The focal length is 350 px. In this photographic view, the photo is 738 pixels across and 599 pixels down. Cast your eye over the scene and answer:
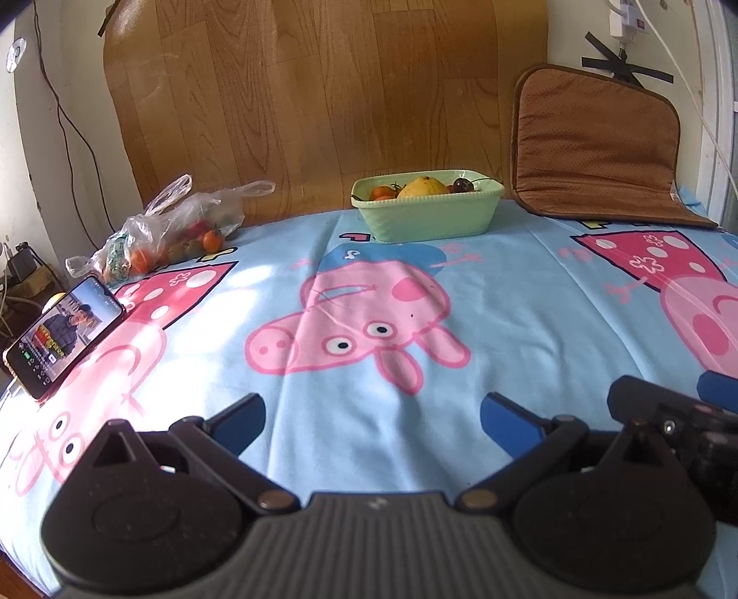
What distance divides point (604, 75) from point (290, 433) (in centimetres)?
66.2

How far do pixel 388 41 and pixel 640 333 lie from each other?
0.47 meters

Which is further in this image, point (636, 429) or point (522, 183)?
point (522, 183)

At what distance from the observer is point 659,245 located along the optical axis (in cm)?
30.1

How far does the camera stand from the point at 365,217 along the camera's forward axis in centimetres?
35.0

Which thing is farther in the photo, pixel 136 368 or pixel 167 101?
pixel 167 101

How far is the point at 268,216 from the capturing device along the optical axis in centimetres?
52.5

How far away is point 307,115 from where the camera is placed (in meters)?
0.46

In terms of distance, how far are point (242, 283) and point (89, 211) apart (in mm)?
538

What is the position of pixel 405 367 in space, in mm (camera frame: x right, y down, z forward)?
(17, 31, 206)

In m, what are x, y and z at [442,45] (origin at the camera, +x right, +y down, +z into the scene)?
(0.094, -0.387, 0.371)

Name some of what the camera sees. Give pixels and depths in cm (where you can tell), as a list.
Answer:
- phone (65, 337)
- clear plastic bag (170, 230)
- brown cushion (594, 147): 43.5 cm
- wood-pattern sheet (299, 101): 43.9 cm
- yellow fruit (421, 187): 34.9 cm
- pale green bowl (428, 216): 33.9 cm

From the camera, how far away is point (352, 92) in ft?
1.41

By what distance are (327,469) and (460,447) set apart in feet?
0.21

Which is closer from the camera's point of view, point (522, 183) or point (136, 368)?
point (136, 368)

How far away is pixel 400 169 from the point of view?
510 millimetres

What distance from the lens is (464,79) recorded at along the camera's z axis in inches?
16.02

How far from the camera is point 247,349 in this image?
9.43 inches
